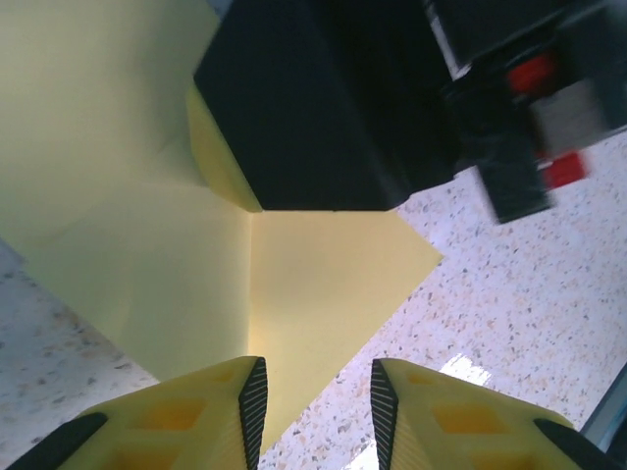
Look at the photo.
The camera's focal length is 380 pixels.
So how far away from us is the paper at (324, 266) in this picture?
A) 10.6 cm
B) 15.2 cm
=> B)
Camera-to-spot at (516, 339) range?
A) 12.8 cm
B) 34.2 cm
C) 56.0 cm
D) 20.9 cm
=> D)
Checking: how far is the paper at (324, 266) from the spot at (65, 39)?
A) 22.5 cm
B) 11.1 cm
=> B)
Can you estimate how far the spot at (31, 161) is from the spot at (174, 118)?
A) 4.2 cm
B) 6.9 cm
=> A)
